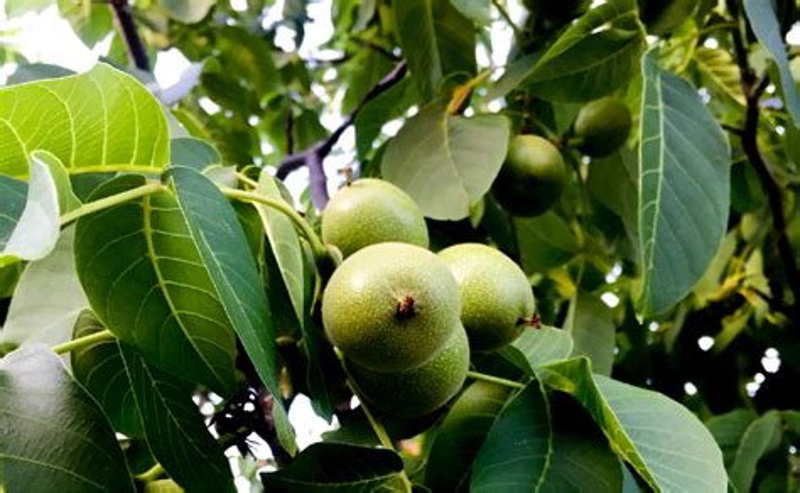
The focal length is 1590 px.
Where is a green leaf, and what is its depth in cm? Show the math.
Position in the image: (233, 279)
Opposite edges: (186, 167), (294, 451)
Apparent span = sqrt((294 - 186)^2 + (451 - 167)^2) = 304 px
Real span: about 9.7 cm
Distance from the camera = focal length * real span / apparent span = 1590 * 9.7 / 304 = 50.7 cm
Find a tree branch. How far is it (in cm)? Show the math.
Position in the image: (331, 140)
Opposite edges: (284, 178), (404, 61)
Apparent span = sqrt((404 - 284)^2 + (178 - 61)^2) = 168 px
Real span: about 9.0 cm
Distance from the camera = focal length * real span / apparent span = 1590 * 9.0 / 168 = 85.2 cm
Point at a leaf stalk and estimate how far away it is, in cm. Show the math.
Position in the image: (83, 341)
Opposite edges: (53, 352), (112, 333)
Apparent span = sqrt((112 - 53)^2 + (352 - 333)^2) = 62 px
Real span: about 2.1 cm
Distance from the camera = focal length * real span / apparent span = 1590 * 2.1 / 62 = 53.9 cm
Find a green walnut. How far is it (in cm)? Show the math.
Position in the image: (390, 306)
Opposite edges: (323, 319), (458, 292)
Apparent span = sqrt((458 - 323)^2 + (319 - 292)^2) = 138 px
Real span: about 4.5 cm
Distance from the camera = focal length * real span / apparent span = 1590 * 4.5 / 138 = 51.8 cm
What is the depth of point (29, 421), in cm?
50.0
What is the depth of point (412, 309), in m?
0.519
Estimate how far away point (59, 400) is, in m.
0.504
